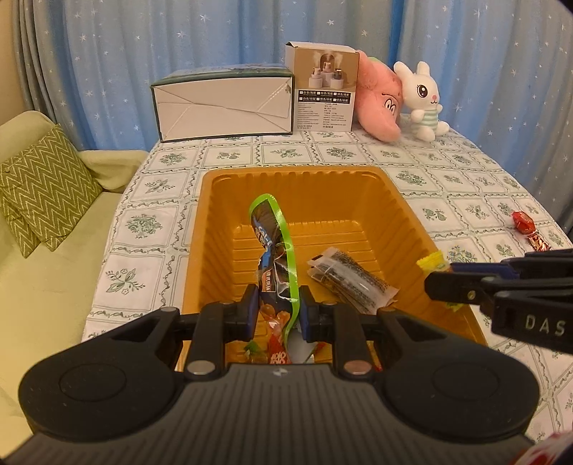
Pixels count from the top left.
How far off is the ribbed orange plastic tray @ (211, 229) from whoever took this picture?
Approximately 9.5 inches
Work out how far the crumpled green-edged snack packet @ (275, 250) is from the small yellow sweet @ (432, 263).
Approximately 4.3 inches
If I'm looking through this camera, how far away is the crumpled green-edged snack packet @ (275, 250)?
Approximately 5.7 inches
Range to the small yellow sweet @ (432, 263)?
Approximately 6.3 inches
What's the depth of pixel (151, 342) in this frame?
Approximately 2.7 inches
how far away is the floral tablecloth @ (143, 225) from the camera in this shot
Approximately 12.3 inches
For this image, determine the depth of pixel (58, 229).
Approximately 28.3 inches
